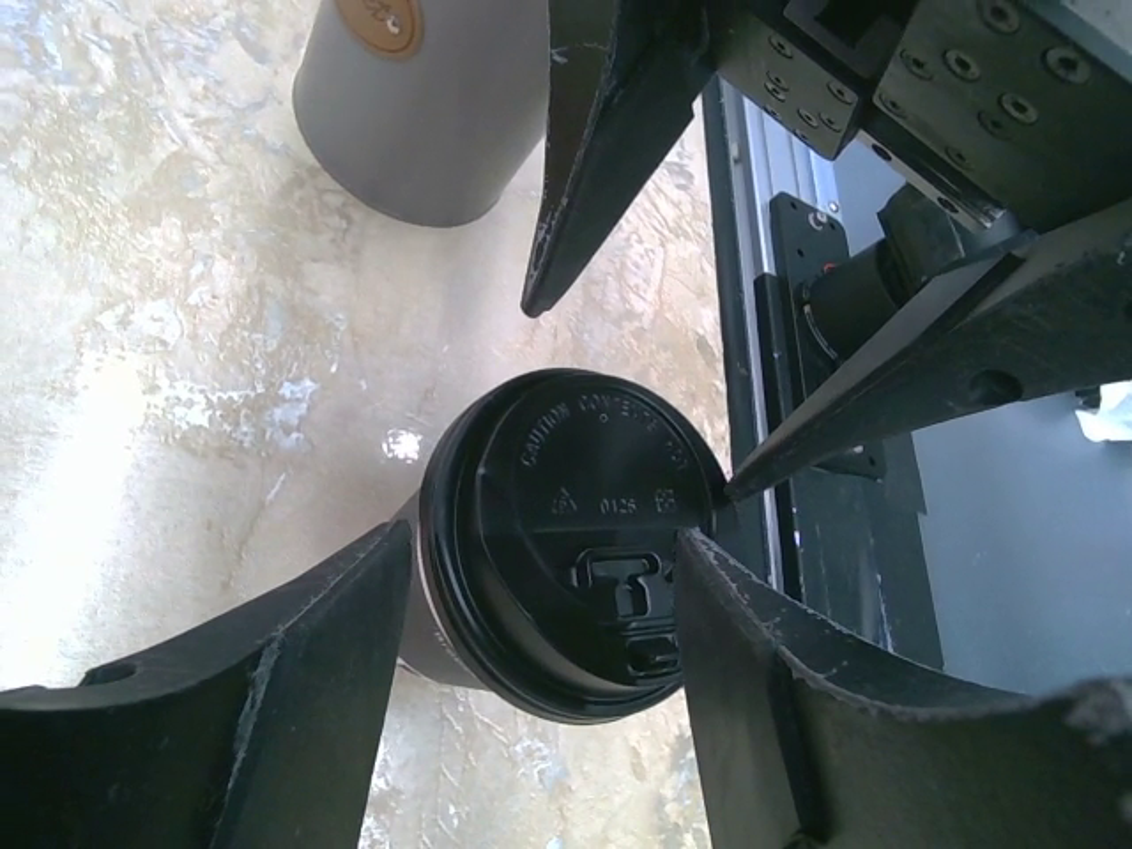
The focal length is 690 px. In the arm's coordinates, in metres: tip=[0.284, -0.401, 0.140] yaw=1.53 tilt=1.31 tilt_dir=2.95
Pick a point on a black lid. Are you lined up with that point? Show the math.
Black lid: pixel (568, 478)
Going straight down, the gripper lands at: (527, 549)
Gap right in the image ≈ 0.011 m
Gap up in the image ≈ 0.019 m
Image right, in the arm's axes = (cos(yaw), sin(yaw)) = (cos(1.53), sin(1.53)) = (0.041, 0.999)
Image up, in the arm's axes = (-sin(yaw), cos(yaw)) = (-0.999, 0.041)
Move = gap right × image right + gap up × image up = 0.011 × (0.041, 0.999) + 0.019 × (-0.999, 0.041) = (-0.019, 0.012) m
New position = tip + move = (0.284, -0.401) + (-0.019, 0.012) = (0.265, -0.389) m
Length of the move = √((-0.019)² + 0.012²) = 0.022 m
Lined up (within 0.02 m)? 0.022 ≥ 0.02, so no
